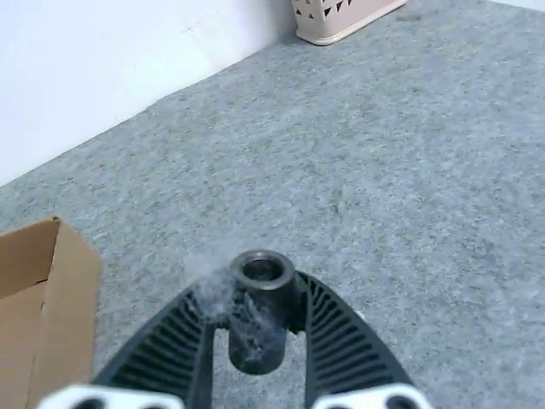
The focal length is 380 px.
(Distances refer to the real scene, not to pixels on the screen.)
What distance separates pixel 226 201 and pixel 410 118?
0.541ft

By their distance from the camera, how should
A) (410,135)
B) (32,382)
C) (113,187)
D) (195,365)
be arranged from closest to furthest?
(195,365)
(32,382)
(410,135)
(113,187)

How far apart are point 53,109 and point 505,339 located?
42.6 cm

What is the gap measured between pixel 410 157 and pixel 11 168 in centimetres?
39.0

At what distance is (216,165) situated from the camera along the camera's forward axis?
335mm

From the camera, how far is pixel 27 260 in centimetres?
27.2

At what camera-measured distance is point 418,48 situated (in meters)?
0.382

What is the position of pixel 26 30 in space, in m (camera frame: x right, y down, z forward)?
(-0.229, -0.157, 0.343)

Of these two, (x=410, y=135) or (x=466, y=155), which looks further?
(x=410, y=135)

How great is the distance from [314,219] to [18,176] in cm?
33.1

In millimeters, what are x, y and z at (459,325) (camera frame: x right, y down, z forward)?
(90, 61, 197)

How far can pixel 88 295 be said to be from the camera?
10.02 inches

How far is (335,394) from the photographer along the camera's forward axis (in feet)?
0.259

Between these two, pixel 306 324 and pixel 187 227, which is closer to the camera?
pixel 306 324

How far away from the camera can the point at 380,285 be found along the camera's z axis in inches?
8.74

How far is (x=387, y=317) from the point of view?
0.208 meters

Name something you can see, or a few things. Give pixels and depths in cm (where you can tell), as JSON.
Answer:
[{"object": "black sleeve", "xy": [258, 319], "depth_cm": 10.6}, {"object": "pale basket", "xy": [341, 13]}]

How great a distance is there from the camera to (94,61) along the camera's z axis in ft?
1.263
